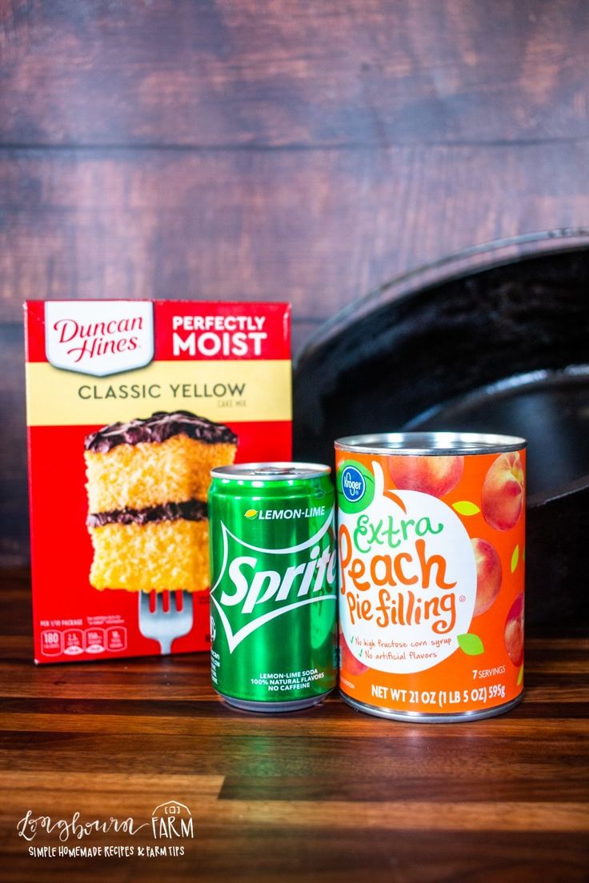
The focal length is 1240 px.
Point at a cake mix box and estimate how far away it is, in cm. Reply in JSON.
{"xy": [142, 461], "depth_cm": 57.1}
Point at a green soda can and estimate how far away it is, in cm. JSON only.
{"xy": [272, 585], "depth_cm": 51.0}
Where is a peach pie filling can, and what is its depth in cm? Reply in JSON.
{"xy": [431, 573], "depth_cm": 50.0}
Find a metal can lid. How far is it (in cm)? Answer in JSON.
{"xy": [430, 444], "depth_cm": 55.7}
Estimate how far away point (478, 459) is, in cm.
49.7
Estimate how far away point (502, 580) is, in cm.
50.8
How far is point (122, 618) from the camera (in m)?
0.576
